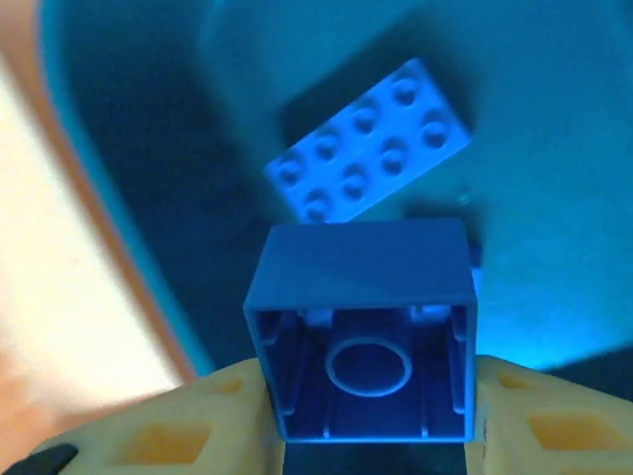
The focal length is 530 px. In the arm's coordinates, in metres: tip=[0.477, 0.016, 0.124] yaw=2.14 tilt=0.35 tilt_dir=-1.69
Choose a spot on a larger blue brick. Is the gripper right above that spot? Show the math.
Larger blue brick: at (363, 309)
Where the gripper would land: (371, 382)
Gap right in the picture: about 0.002 m
Gap up in the picture: about 0.019 m
Picture right, in the arm's axes = (cos(yaw), sin(yaw)) = (cos(2.14), sin(2.14)) = (-0.539, 0.842)
Picture up, in the arm's axes = (-sin(yaw), cos(yaw)) = (-0.842, -0.539)
Move = gap right * picture right + gap up * picture up = 0.002 * (-0.539, 0.842) + 0.019 * (-0.842, -0.539) = (-0.017, -0.009) m
Target = tip + move = (0.477, 0.016) + (-0.017, -0.009) = (0.460, 0.007) m
Length of the move = sqrt((-0.017)^2 + (-0.009)^2) = 0.019 m
Lined up (within 0.02 m)? 0.019 < 0.02, so yes
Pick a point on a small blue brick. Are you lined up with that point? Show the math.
Small blue brick: at (402, 127)
Where the gripper would land: (371, 382)
Gap right in the picture: about -0.012 m, ignoring height (the point only appears right of the landing spot because of the viewpoint)
Gap up in the picture: about 0.035 m
Picture right, in the arm's axes = (cos(yaw), sin(yaw)) = (cos(2.14), sin(2.14)) = (-0.539, 0.842)
Picture up, in the arm's axes = (-sin(yaw), cos(yaw)) = (-0.842, -0.539)
Move = gap right * picture right + gap up * picture up = -0.012 * (-0.539, 0.842) + 0.035 * (-0.842, -0.539) = (-0.023, -0.029) m
Target = tip + move = (0.477, 0.016) + (-0.023, -0.029) = (0.454, -0.013) m
Length of the move = sqrt((-0.023)^2 + (-0.029)^2) = 0.037 m
Lined up (within 0.02 m)? 0.037 >= 0.02, so no
